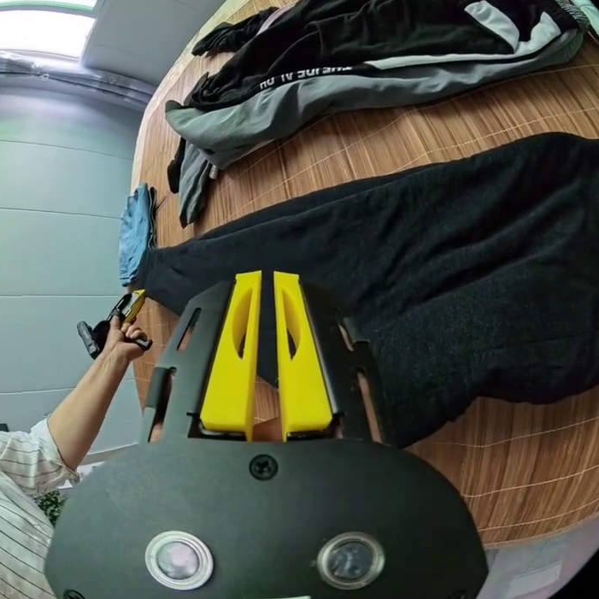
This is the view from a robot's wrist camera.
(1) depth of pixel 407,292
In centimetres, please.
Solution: 21.6
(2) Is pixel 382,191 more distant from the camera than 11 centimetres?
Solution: Yes.
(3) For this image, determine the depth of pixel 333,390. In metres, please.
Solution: 0.070
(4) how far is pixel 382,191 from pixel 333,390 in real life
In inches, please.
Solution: 8.9
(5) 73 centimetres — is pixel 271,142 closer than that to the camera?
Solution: Yes.
